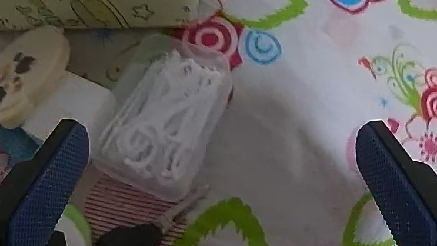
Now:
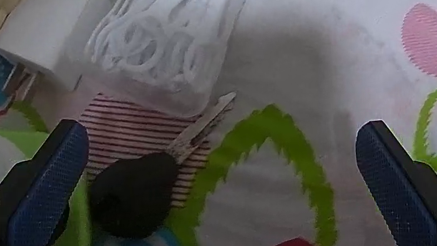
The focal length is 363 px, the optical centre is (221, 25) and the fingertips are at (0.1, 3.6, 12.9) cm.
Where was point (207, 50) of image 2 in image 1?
[190, 153]
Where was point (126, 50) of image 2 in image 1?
[130, 150]
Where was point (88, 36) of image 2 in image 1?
[101, 131]
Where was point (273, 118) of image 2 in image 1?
[235, 206]
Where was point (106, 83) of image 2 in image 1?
[111, 169]
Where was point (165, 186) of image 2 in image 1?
out of view
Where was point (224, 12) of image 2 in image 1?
[206, 124]
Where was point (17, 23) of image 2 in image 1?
[43, 113]
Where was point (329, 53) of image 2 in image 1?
[285, 160]
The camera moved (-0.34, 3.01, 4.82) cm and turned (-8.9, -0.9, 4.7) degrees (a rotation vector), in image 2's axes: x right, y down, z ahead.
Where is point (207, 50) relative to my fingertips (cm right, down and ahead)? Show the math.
Match in image 1: (190, 153)
Lens distortion: too large to triangulate
Depth ≈ 14.3 cm
Right of the camera = (x − centre x) × depth / focal length = (207 − 221) × 14.3 / 363 = -0.6 cm
Down from the camera = (y − centre y) × depth / focal length = (50 − 25) × 14.3 / 363 = 1.0 cm
Offset = (right, down, depth) − fingertips = (-0.6, 1.0, 14.3) − (0.1, 3.6, 12.9) = (-0.7, -2.6, 1.4) cm
Would the fingertips close on that exact spot? no
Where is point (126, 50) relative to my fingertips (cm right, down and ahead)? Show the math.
Match in image 1: (130, 150)
Lens distortion: too large to triangulate
Depth ≈ 13.7 cm
Right of the camera = (x − centre x) × depth / focal length = (126 − 221) × 13.7 / 363 = -3.6 cm
Down from the camera = (y − centre y) × depth / focal length = (50 − 25) × 13.7 / 363 = 0.9 cm
Offset = (right, down, depth) − fingertips = (-3.6, 0.9, 13.7) − (0.1, 3.6, 12.9) = (-3.7, -2.7, 0.8) cm
Would the fingertips close on that exact spot? no
